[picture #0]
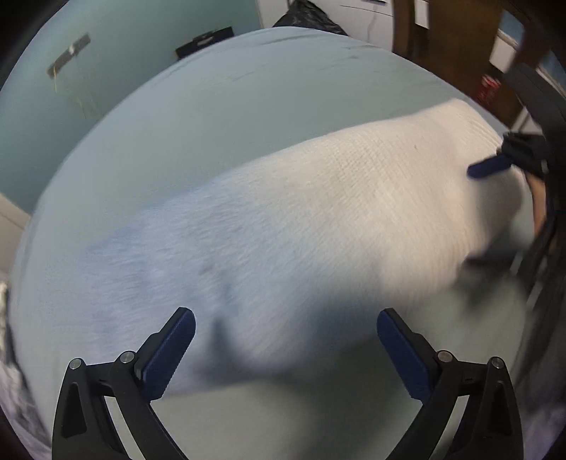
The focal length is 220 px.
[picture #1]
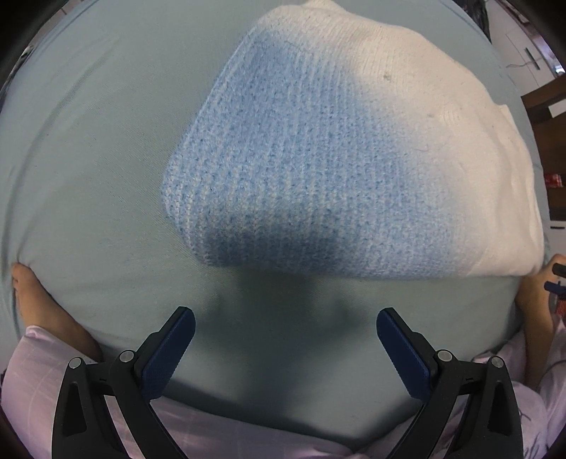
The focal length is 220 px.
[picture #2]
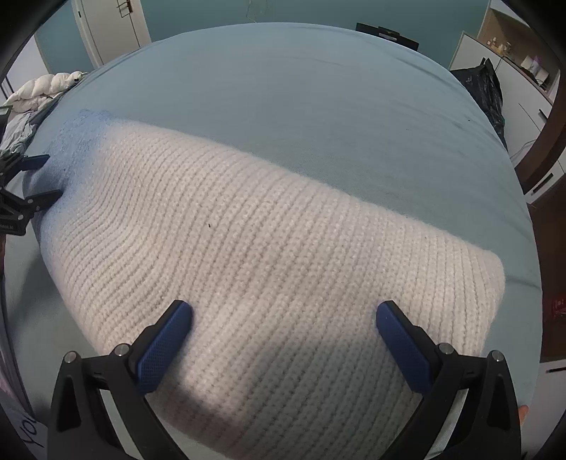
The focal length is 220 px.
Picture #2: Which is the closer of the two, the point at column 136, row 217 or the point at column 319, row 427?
The point at column 319, row 427
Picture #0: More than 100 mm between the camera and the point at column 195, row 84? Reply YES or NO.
YES
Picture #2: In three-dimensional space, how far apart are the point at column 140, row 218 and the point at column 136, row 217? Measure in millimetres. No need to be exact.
5 mm
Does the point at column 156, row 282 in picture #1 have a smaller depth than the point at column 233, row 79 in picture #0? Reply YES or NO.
YES
